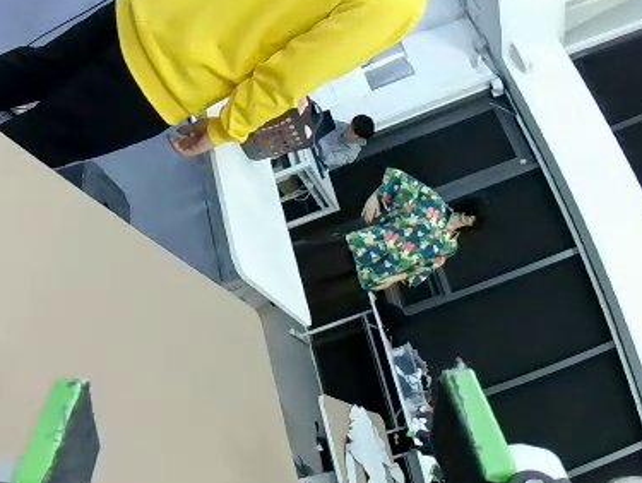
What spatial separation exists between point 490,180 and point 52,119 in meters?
4.197

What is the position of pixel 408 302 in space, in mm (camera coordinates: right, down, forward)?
(686, 476, 4821)

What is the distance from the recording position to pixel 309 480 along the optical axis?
2083 mm

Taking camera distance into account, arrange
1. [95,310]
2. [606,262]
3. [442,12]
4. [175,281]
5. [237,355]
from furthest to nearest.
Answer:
[442,12], [606,262], [237,355], [175,281], [95,310]

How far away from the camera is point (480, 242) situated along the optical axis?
4.827 m

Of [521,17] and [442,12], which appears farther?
[442,12]

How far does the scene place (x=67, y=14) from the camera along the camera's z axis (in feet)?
9.294

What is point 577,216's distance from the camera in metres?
4.553

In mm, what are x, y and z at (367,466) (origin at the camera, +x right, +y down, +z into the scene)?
(186, 861, 2274)

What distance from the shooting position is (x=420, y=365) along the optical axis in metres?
4.176

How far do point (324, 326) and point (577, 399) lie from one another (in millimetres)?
1983

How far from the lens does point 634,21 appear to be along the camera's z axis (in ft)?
15.381

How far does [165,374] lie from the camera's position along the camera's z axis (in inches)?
34.16

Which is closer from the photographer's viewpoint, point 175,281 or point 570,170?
point 175,281

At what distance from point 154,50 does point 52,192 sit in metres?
0.561

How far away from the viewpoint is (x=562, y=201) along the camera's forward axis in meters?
4.718

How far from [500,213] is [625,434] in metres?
1.994

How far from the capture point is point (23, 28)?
236.3 centimetres

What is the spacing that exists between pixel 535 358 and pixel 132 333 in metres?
4.139

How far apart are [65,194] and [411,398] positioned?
3.597 m

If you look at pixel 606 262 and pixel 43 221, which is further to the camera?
pixel 606 262

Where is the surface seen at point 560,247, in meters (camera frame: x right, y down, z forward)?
(1.885, 0.058, 4.639)

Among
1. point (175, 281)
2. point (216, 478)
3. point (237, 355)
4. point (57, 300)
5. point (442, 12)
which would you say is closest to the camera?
point (57, 300)
